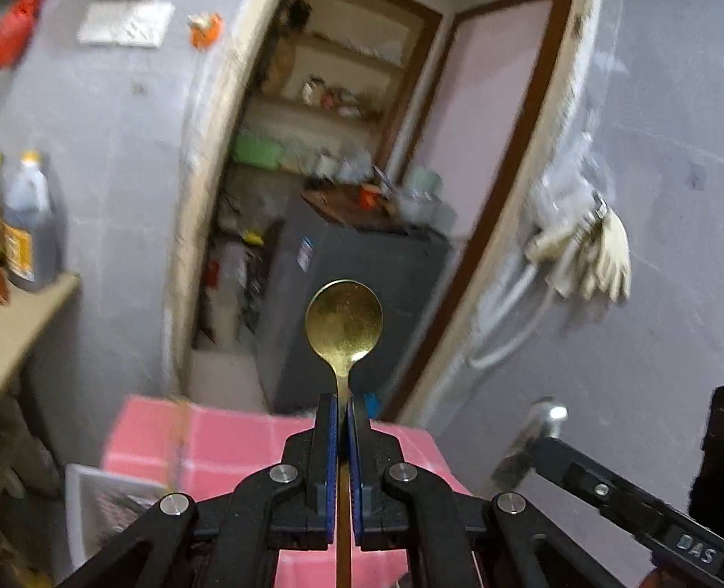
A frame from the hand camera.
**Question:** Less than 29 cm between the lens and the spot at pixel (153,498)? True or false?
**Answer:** True

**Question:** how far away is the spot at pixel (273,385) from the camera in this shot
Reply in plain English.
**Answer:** Judging by eye, the spot at pixel (273,385) is 133.2 cm from the camera.

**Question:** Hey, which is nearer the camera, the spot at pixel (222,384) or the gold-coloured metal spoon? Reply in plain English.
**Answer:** Of the spot at pixel (222,384) and the gold-coloured metal spoon, the lower depth value goes to the gold-coloured metal spoon.

